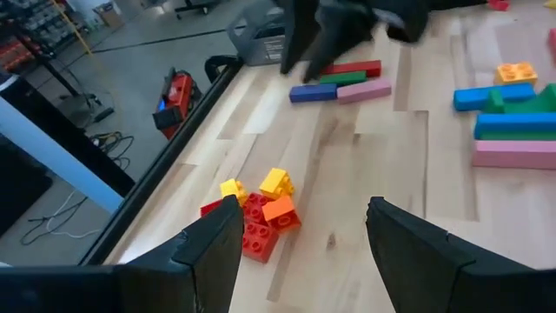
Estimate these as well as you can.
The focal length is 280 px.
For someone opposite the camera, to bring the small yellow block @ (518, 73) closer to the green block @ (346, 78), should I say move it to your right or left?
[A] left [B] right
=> [B]
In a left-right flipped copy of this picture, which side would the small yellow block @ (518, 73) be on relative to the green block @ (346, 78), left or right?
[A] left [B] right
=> [A]
